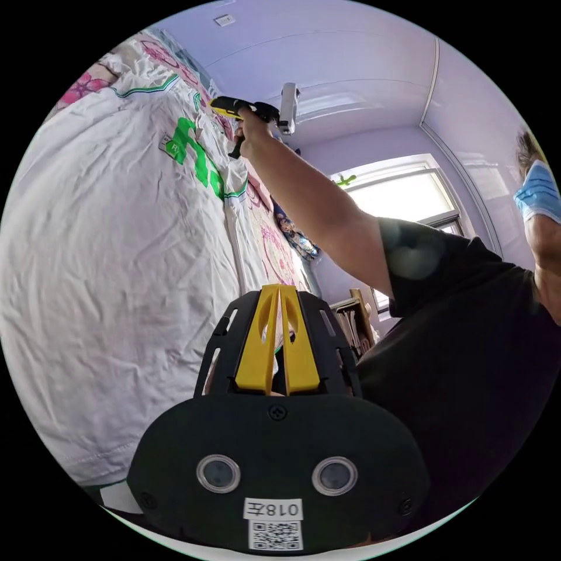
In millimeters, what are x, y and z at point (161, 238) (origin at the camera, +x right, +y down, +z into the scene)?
(-131, -52, 145)

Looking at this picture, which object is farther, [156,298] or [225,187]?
[225,187]

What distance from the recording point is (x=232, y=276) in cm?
26.3

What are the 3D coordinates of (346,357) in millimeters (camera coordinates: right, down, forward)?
(31, 34, 71)

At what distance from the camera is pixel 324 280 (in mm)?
1656

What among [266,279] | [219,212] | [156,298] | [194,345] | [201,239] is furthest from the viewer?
[266,279]

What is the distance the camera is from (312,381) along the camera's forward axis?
0.062 m

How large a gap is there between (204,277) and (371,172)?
237.3cm

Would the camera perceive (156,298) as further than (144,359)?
Yes

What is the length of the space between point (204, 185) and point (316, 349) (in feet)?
1.144

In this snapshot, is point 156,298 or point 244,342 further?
point 156,298

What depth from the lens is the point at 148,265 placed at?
122 millimetres

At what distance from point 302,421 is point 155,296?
0.149 m

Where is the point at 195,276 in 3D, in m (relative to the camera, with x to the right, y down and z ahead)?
(-0.104, -0.012, 0.180)

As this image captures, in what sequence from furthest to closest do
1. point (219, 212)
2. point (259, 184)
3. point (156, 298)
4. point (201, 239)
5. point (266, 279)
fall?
1. point (259, 184)
2. point (266, 279)
3. point (219, 212)
4. point (201, 239)
5. point (156, 298)

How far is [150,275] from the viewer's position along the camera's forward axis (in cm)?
12.1

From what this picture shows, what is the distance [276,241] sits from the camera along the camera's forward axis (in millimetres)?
731

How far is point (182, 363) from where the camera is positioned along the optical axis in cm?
13.7

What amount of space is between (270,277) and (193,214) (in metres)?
0.285

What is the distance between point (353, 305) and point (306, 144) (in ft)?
6.775

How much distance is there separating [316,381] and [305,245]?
121.5 cm

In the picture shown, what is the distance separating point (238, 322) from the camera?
3.50 inches

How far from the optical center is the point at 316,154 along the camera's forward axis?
1.689m
